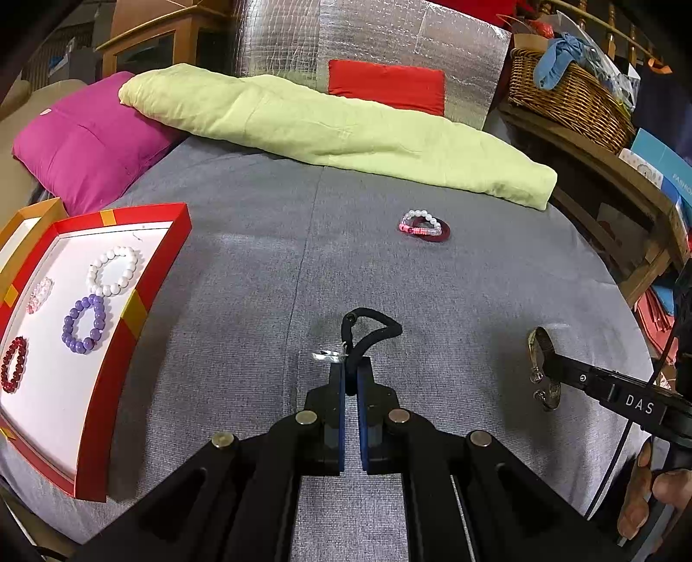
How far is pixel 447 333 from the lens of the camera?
19.3cm

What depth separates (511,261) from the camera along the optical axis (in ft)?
0.922

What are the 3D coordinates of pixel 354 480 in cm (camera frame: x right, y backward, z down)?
(0.5, -12.0, 10.0)

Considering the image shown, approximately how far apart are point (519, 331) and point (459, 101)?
0.944 metres

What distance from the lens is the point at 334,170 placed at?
377mm

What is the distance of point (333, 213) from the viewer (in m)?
0.288

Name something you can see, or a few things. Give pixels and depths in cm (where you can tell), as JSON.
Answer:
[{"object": "red pillow", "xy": [386, 84], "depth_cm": 65.9}, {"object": "black cord", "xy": [368, 330]}, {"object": "red tray", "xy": [143, 276], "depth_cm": 15.0}, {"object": "maroon ring", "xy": [445, 232]}, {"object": "magenta cushion", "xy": [82, 151]}]

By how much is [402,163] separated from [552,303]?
1.020 ft

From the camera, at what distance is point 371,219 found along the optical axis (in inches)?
11.37

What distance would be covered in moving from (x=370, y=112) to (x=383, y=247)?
28.5cm

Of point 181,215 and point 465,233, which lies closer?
point 181,215

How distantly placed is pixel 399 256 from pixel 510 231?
0.230m

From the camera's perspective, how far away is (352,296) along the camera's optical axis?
0.207m

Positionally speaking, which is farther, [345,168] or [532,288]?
[345,168]

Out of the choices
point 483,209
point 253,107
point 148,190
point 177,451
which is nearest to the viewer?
point 177,451

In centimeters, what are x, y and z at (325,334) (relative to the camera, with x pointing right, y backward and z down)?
(-1.3, -17.9, 2.6)

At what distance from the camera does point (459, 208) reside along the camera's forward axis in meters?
0.354

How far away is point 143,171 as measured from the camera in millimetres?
318
